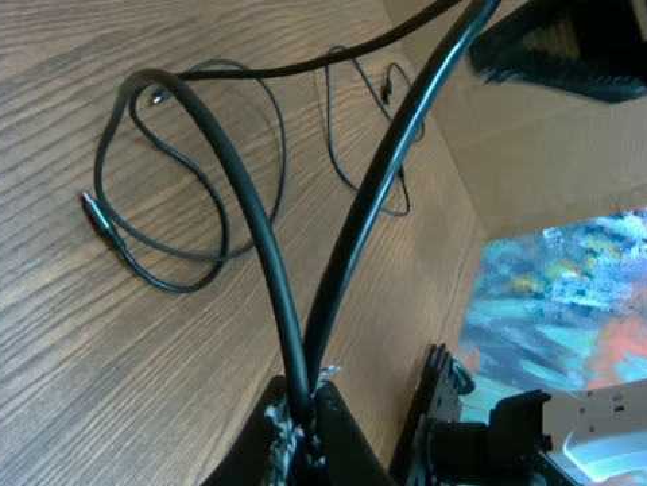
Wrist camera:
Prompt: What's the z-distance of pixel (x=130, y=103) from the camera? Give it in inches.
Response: 12.4in.

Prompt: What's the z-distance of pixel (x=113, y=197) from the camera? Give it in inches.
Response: 11.6in.

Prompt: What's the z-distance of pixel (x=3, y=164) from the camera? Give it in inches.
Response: 9.7in.

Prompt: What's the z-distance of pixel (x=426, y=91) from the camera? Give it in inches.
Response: 3.8in.

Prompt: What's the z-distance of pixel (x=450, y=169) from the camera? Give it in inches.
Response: 33.9in.

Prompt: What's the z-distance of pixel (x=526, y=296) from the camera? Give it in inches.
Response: 37.6in.

